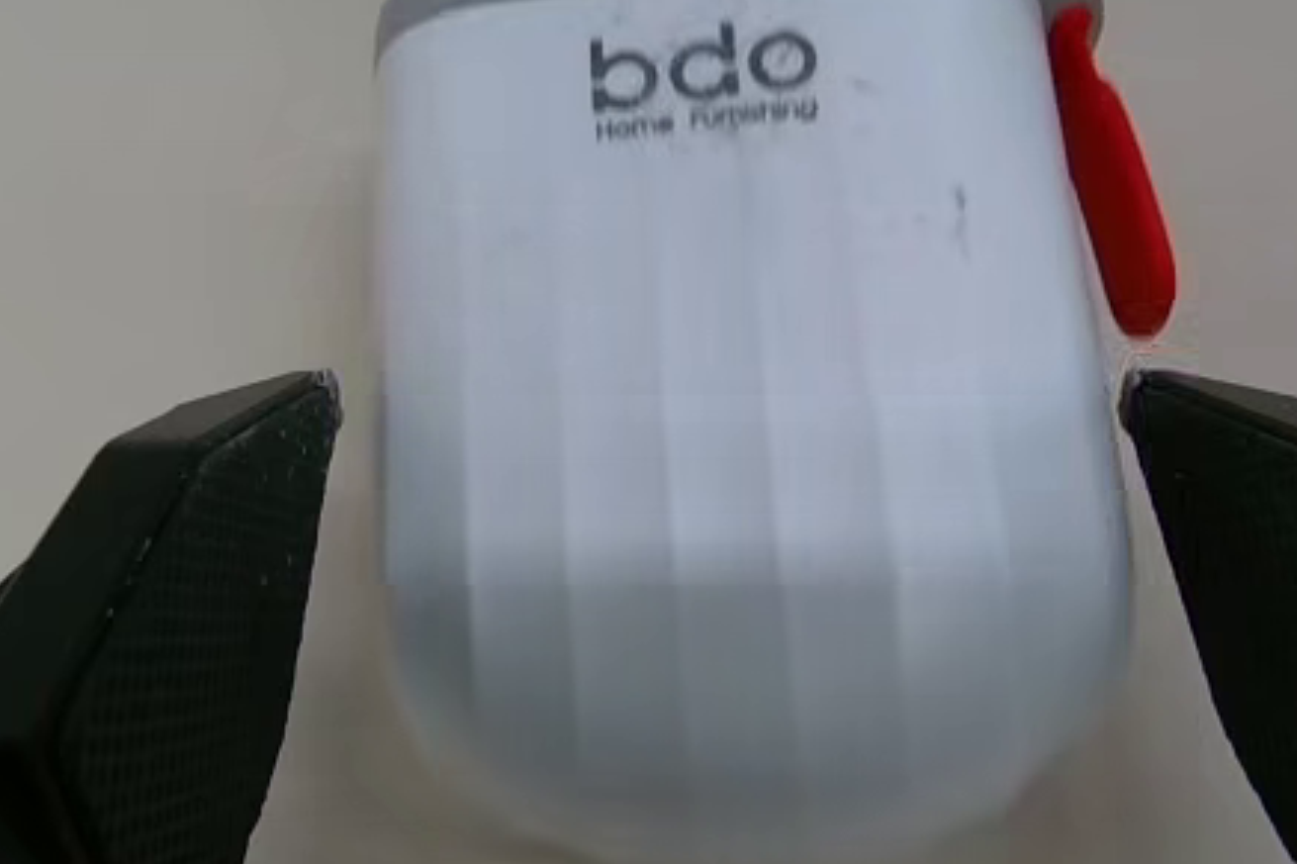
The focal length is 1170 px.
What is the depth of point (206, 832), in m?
0.07
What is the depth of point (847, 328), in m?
0.09
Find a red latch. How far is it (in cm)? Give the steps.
Position in the image: (1120, 206)
Opposite edges: (1063, 12), (1157, 331)
Span in the image = sqrt((1157 - 1063)**2 + (331 - 12)**2) = 333 px
Physical span ~ 3.3 cm
Depth = focal length * physical span / span in the image = 1170 * 3.3 / 333 = 11.6 cm
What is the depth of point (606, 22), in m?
0.11
